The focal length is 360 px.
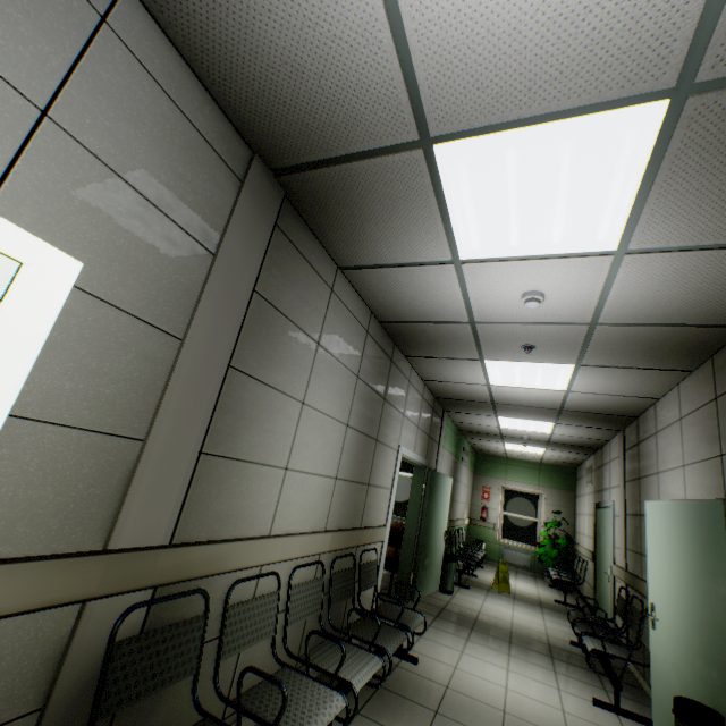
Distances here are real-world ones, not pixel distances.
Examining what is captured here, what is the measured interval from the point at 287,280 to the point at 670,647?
14.8 ft

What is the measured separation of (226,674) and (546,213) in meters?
3.30

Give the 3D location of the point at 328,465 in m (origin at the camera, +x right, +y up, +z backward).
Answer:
(-0.30, -0.89, -3.15)

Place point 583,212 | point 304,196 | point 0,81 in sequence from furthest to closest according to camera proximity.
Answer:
point 304,196, point 583,212, point 0,81

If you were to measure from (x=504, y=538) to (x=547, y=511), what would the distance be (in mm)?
1583

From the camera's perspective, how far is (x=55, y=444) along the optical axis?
1310 millimetres

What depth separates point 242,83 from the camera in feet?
5.63

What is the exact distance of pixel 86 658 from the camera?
1.42m

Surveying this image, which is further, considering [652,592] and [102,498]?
[652,592]

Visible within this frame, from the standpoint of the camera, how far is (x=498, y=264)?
2.61 meters

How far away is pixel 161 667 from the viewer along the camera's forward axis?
165 centimetres

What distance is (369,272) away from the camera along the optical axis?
3055 mm

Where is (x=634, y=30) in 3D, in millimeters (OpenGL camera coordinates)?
(938, 1150, -1254)

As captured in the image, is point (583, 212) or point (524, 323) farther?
point (524, 323)

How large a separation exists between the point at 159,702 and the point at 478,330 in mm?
3487

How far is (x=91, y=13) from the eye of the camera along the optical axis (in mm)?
1335

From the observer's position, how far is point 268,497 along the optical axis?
2428mm

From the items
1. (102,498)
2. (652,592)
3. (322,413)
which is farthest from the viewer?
(652,592)

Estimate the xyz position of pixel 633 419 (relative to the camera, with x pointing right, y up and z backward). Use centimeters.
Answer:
(402, -83, -539)

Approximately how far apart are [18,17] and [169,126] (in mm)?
533

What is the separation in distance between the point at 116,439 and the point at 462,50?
82.1 inches

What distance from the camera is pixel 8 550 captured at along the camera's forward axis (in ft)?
3.96

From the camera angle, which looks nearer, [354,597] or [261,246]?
[261,246]
